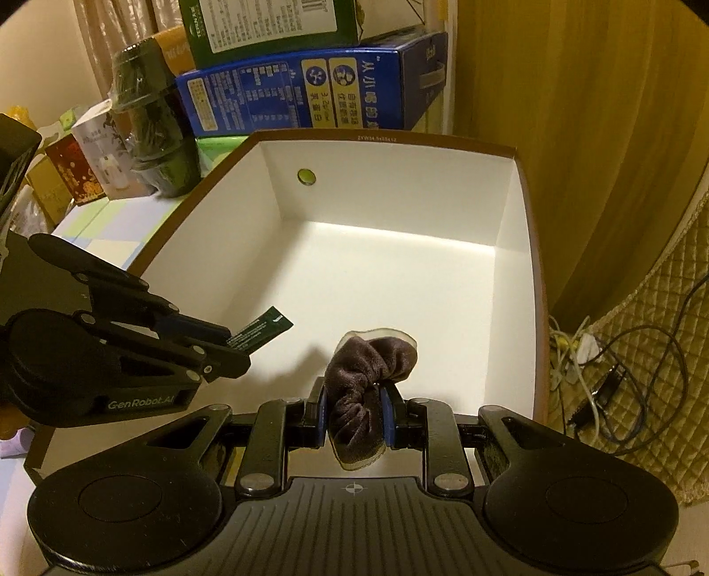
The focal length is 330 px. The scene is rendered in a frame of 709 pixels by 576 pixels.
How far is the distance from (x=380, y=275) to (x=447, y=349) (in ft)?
0.32

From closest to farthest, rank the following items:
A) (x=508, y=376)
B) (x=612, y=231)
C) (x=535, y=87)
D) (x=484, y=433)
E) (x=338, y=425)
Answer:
1. (x=484, y=433)
2. (x=338, y=425)
3. (x=508, y=376)
4. (x=535, y=87)
5. (x=612, y=231)

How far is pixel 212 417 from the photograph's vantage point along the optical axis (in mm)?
83

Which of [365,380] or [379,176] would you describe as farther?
[379,176]

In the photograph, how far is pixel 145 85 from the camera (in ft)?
0.94

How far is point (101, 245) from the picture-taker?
41.7cm

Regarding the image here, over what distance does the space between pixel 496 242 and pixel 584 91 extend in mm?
321

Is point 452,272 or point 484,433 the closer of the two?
point 484,433

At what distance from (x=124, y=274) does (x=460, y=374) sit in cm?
24.5

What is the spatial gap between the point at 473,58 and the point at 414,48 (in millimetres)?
187

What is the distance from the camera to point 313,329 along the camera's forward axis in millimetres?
284

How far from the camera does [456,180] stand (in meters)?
0.27

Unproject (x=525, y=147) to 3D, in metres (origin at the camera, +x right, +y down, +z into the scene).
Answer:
(0.274, -0.254, 0.433)

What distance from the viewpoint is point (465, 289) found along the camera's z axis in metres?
0.29

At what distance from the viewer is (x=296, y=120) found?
299 mm

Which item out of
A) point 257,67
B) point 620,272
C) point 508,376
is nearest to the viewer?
point 508,376

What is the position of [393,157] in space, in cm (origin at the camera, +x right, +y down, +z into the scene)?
(3.6, -13.2, 27.2)

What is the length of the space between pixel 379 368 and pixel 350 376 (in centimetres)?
1.2

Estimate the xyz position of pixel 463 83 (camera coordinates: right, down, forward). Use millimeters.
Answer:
(159, -322, 381)

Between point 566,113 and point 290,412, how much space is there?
540mm

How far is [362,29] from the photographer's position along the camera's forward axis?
8.45 inches

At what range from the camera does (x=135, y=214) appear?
17.83 inches

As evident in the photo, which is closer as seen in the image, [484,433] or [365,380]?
[484,433]
